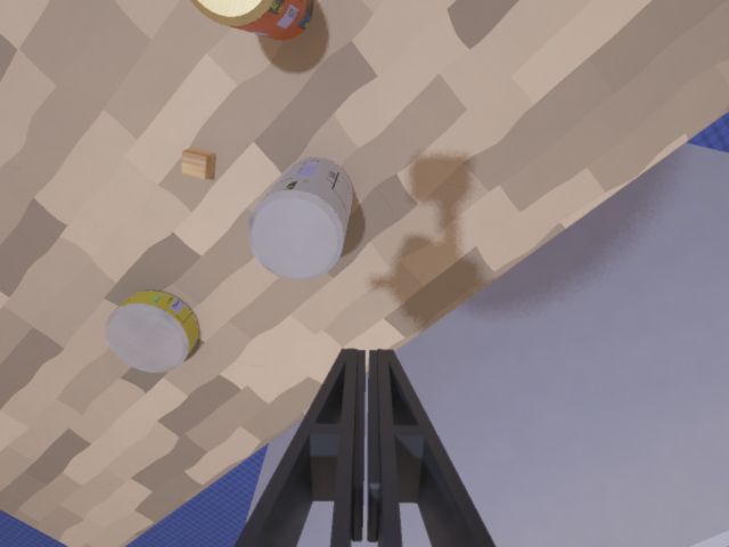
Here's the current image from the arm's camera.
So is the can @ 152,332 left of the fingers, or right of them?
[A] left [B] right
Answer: A
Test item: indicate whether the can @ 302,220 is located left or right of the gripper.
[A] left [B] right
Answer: A
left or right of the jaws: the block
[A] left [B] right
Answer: A
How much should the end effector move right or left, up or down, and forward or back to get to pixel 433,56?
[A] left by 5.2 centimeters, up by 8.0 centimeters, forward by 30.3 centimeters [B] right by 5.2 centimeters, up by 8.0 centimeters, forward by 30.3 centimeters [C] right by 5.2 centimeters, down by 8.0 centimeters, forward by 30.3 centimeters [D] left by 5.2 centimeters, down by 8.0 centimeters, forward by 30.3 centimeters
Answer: B
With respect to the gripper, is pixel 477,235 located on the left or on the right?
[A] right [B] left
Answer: A
